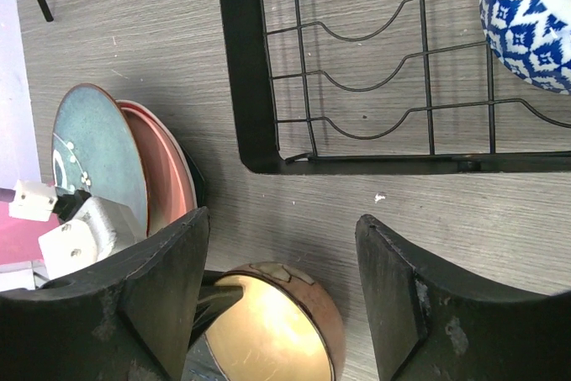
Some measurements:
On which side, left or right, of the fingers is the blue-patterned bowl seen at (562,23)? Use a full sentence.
Compared with the jaws, the blue-patterned bowl seen at (562,23) is off to the right.

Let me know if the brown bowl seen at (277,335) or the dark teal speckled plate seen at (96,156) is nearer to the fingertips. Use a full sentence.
Of the brown bowl seen at (277,335) and the dark teal speckled plate seen at (96,156), the fingers are closer to the brown bowl.

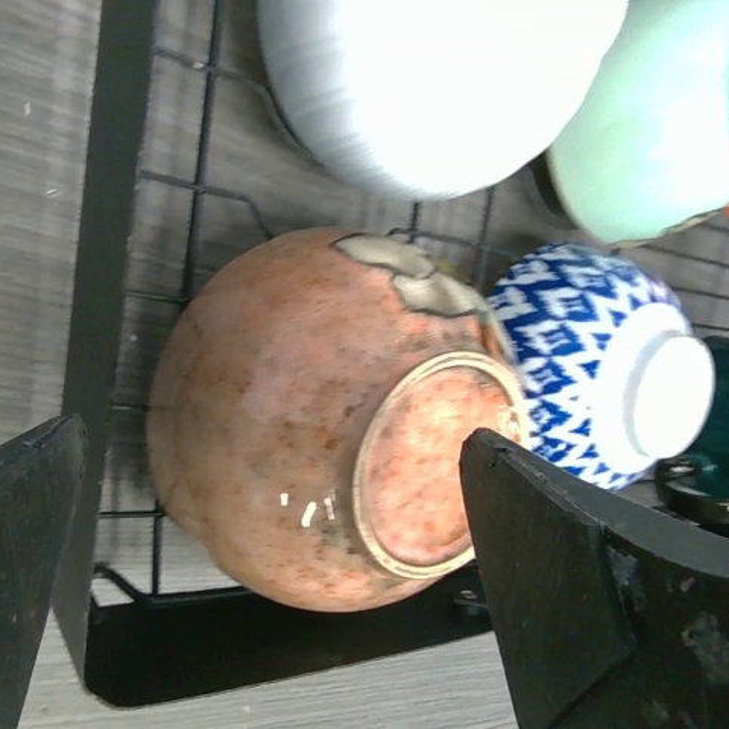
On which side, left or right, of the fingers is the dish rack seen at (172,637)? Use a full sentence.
Compared with the jaws, the dish rack seen at (172,637) is off to the left.

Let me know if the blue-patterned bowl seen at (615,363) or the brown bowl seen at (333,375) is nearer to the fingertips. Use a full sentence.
Of the blue-patterned bowl seen at (615,363) and the brown bowl seen at (333,375), the fingers are closer to the brown bowl.

